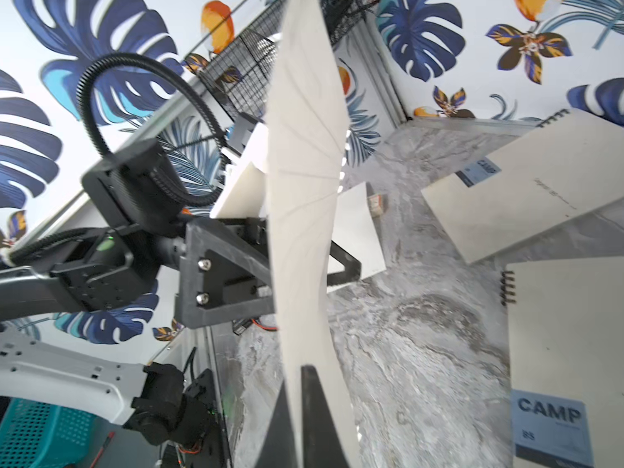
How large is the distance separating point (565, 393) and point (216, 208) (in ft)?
1.196

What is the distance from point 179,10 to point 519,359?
0.726 meters

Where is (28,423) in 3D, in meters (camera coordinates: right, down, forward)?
(-0.709, 0.443, 0.693)

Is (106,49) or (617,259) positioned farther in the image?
(106,49)

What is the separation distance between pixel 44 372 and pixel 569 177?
748mm

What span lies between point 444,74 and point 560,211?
37.1 centimetres

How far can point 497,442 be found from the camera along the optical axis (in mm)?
287

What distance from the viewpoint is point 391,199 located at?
59.6cm

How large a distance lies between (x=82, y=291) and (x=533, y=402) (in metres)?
0.449

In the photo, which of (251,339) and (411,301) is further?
(251,339)

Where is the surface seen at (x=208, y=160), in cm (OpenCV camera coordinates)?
(-24.6, -16.3, 65.1)

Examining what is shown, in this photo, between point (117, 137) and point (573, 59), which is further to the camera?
point (117, 137)

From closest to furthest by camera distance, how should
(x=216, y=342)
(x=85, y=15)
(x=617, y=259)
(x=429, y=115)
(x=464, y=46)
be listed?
1. (x=617, y=259)
2. (x=85, y=15)
3. (x=464, y=46)
4. (x=216, y=342)
5. (x=429, y=115)

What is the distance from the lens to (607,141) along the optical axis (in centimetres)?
41.2

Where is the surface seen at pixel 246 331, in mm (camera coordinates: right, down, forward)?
(-141, 195, 605)

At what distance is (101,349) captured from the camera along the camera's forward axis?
685 millimetres

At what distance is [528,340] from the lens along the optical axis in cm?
32.1

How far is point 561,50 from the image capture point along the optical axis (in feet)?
1.399

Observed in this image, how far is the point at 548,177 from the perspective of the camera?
42.8 centimetres

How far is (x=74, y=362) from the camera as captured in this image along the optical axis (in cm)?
37.5

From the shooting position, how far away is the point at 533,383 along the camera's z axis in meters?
0.299

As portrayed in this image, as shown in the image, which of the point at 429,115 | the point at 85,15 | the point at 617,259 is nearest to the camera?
the point at 617,259

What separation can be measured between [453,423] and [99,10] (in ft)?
2.517
